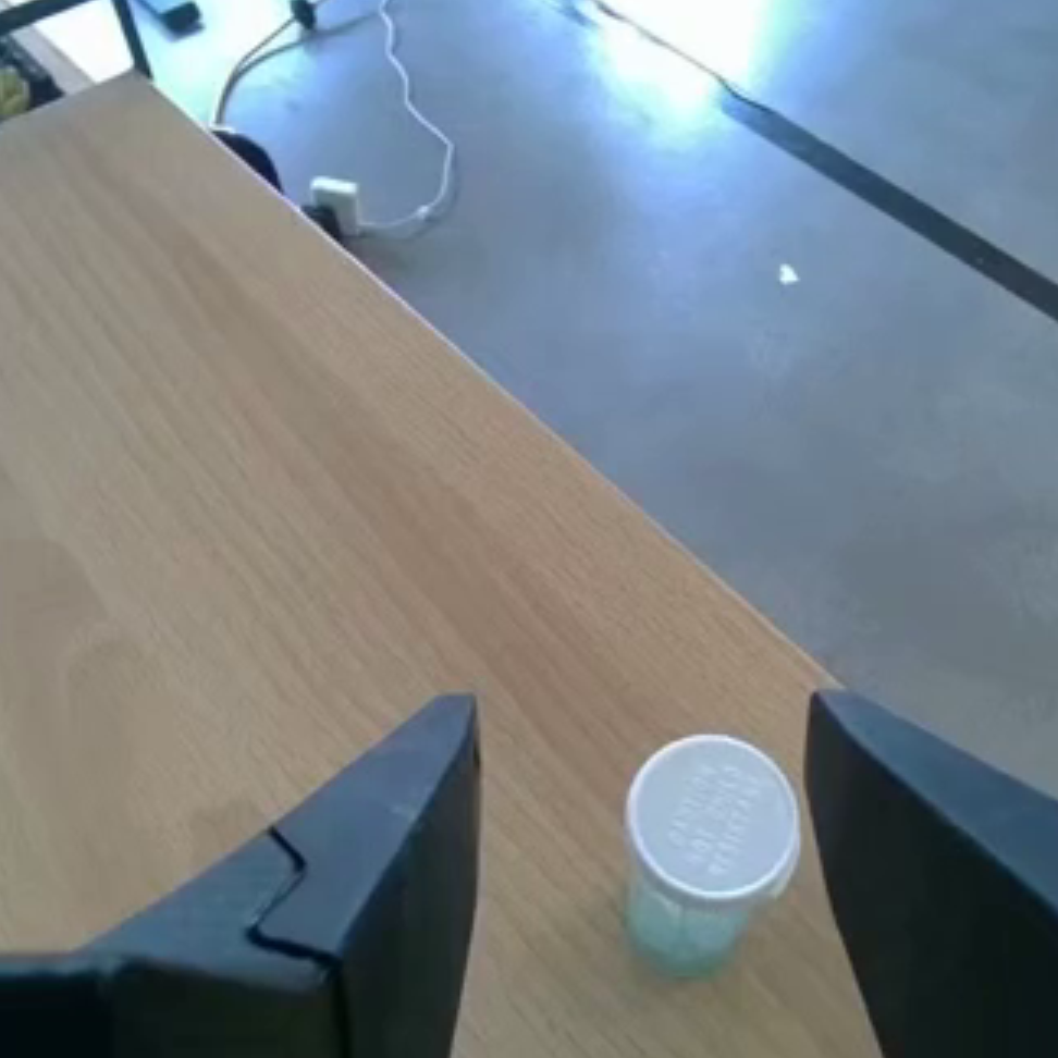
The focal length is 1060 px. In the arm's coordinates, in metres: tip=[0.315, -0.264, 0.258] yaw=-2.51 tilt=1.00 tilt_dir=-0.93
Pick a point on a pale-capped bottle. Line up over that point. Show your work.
Pale-capped bottle: pixel (710, 847)
Where the gripper would land: (626, 1011)
Offset right in the picture ≈ 0.011 m
Offset up in the picture ≈ 0.009 m
Picture right, in the arm's axes = (cos(yaw), sin(yaw)) = (cos(-2.51), sin(-2.51)) = (-0.807, -0.590)
Picture up, in the arm's axes = (-sin(yaw), cos(yaw)) = (0.590, -0.807)
Move = offset right × picture right + offset up × picture up = 0.011 × (-0.807, -0.590) + 0.009 × (0.590, -0.807) = (-0.004, -0.014) m
New position = tip + move = (0.315, -0.264) + (-0.004, -0.014) = (0.311, -0.278) m
Distance to move = √((-0.004)² + (-0.014)²) = 0.015 m
Lined up already (within 0.02 m)? 0.015 < 0.02, so yes
